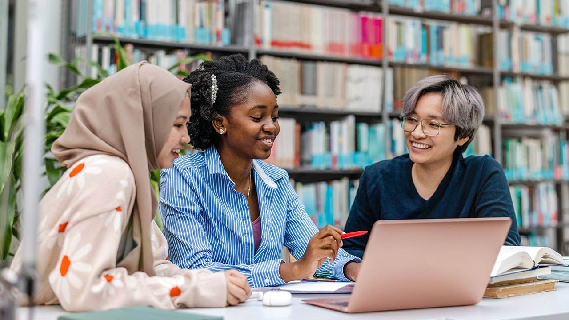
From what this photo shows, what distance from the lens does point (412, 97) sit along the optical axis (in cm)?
207

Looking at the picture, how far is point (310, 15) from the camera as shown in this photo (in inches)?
149

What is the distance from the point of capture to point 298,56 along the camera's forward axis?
12.6 ft

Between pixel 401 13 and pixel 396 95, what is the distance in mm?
591

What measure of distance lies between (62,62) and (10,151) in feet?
1.90

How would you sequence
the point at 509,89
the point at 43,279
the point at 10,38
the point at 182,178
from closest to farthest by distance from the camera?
the point at 43,279 → the point at 182,178 → the point at 10,38 → the point at 509,89

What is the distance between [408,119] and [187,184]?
0.83 meters

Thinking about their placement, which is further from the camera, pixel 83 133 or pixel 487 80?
pixel 487 80

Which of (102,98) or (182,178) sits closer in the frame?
(102,98)

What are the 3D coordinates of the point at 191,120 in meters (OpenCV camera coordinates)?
(-0.27, -0.11, 1.83)

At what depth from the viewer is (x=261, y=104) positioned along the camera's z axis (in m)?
1.76

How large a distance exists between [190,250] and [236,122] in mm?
403

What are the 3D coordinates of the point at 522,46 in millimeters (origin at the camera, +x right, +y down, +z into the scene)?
(1703, -811, 4496)

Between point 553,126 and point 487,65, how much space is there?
2.27 feet

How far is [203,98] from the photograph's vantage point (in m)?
1.82

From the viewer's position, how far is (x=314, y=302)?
1.17 meters

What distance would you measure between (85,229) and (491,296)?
82 centimetres

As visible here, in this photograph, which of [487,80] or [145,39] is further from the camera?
[487,80]

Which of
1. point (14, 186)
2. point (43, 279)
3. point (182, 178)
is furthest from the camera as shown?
point (14, 186)

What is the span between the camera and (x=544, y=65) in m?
4.57

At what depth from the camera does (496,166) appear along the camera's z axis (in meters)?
2.00

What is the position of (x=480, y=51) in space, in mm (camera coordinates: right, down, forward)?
(1362, -753, 4379)

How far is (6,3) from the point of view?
3.08m
